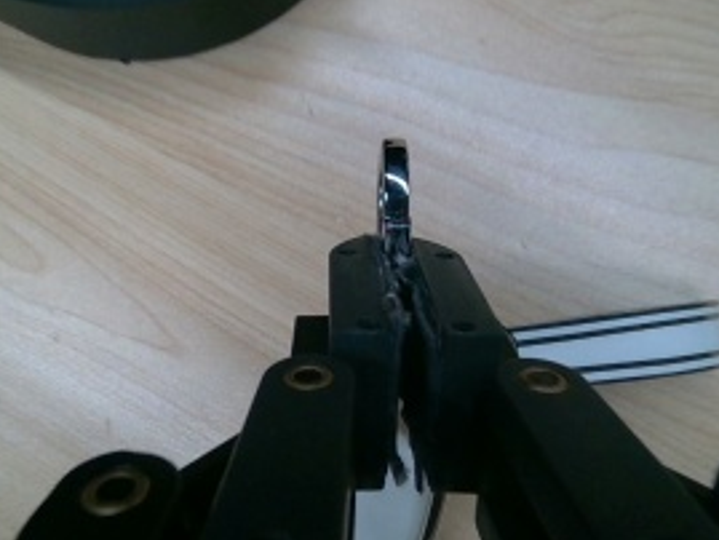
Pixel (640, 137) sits 172 mm from the camera.
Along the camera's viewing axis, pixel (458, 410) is 80 mm out.
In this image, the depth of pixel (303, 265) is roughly 169 mm.
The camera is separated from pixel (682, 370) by 160 mm.
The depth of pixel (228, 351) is 167 mm.
